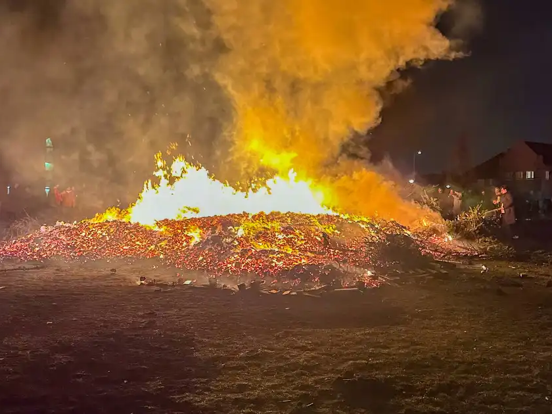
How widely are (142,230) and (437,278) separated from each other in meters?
6.23

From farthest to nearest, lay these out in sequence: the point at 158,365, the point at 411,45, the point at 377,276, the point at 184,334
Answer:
the point at 411,45 → the point at 377,276 → the point at 184,334 → the point at 158,365

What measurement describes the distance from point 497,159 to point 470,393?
58.8 meters

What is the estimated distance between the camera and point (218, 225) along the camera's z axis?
10.5 m

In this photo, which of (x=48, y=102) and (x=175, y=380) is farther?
(x=48, y=102)

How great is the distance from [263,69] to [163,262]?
184 inches

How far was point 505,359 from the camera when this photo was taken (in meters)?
4.89

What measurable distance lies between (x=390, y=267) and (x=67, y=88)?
11836mm

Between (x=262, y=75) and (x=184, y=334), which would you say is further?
(x=262, y=75)

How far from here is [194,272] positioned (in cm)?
944

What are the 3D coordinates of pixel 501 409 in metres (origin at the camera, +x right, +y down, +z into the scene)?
(1.59, 1.43, 3.83)

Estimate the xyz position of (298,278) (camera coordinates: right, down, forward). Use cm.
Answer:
(36, 113, 847)

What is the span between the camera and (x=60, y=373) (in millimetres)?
4395

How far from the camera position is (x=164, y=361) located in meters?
4.74

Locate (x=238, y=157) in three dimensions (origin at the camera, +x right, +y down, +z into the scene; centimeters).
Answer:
(-91, -120, 1291)

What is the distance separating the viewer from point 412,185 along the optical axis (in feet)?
49.8

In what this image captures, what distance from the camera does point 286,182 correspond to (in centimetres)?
1222

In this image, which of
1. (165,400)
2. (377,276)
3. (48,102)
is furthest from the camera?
(48,102)

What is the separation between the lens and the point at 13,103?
52.9ft

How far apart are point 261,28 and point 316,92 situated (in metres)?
1.82

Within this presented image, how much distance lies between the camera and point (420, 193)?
14557 mm

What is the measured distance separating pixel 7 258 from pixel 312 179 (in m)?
6.80
